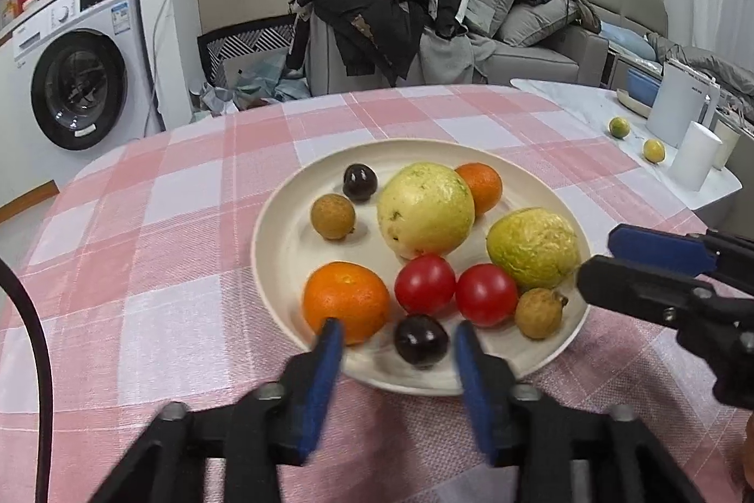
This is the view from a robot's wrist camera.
### To set a cup down as far from the pink-and-white checked cloth at (x=139, y=279) as possible, which side of the image should it go on, left or right?
Right.

### If a printed copy of the photo were rotated by 180 degrees twice, where would the pink-and-white checked cloth at (x=139, y=279) be, right or left?
Left.

